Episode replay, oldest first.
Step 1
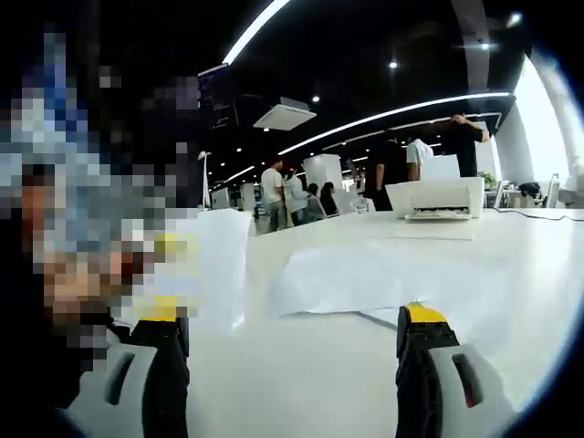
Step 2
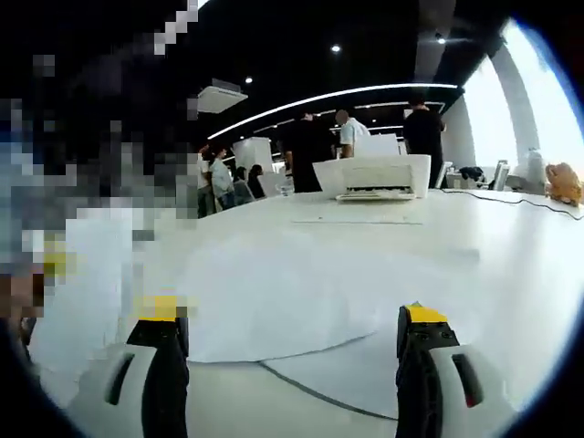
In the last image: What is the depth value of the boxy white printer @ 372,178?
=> Around 622 mm
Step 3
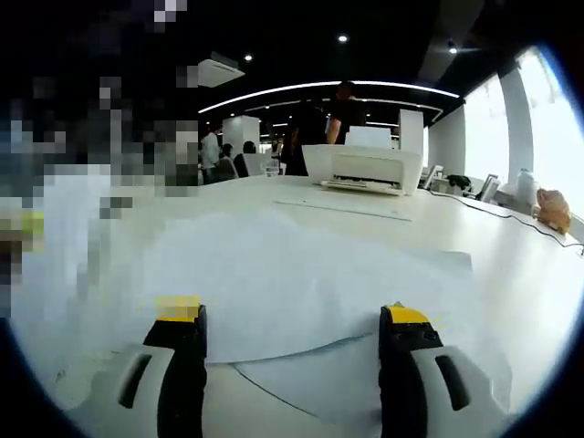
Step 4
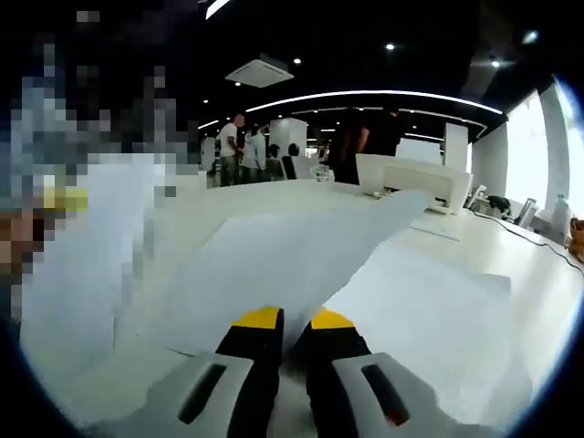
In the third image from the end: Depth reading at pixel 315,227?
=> Around 396 mm
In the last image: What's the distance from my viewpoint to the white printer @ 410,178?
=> Around 540 mm
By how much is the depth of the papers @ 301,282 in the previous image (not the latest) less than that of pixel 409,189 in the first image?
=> 479 mm
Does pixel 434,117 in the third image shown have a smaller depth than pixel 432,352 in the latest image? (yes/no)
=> No
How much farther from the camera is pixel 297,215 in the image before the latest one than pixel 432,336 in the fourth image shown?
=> 247 mm
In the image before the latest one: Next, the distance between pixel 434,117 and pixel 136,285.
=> Around 6446 mm
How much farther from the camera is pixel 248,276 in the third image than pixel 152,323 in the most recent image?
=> 70 mm
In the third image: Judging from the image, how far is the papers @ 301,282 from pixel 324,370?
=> Around 84 mm
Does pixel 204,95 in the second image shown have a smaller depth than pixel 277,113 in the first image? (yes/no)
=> Yes
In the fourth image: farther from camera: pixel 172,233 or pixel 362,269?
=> Pixel 172,233
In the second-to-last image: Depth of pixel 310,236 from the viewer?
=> Around 252 mm
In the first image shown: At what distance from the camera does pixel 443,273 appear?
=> Around 207 mm
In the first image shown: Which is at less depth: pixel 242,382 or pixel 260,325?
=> Pixel 242,382
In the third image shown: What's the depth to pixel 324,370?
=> Around 77 mm
